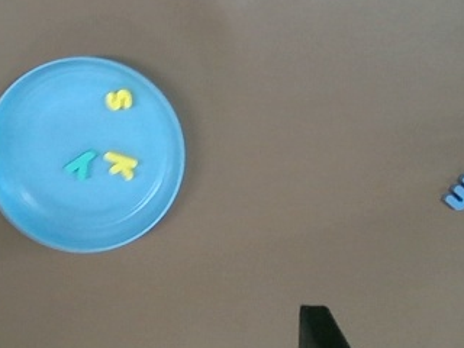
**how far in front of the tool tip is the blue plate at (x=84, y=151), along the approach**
~16.1 inches

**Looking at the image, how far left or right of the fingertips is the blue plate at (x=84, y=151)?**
3.1 inches left

